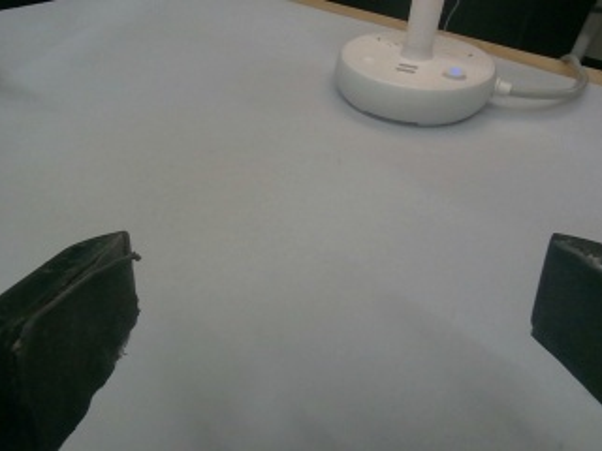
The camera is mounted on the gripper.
Find the depth of the faintly blue button at pixel (456, 72).
Answer:
I'd estimate 284 millimetres.
Looking at this photo, is point (303, 23) or point (454, 412) farther from where the picture was taken?
Answer:
Point (303, 23) is further.
Point (599, 333) nearer to the lens than point (209, 117)?
Answer:
yes
Q: distance between point (303, 23) and the faintly blue button at pixel (456, 72)?
Answer:
About 232 millimetres.
What's the camera depth reading for point (380, 224)?
Answer:
Its depth is about 217 millimetres.
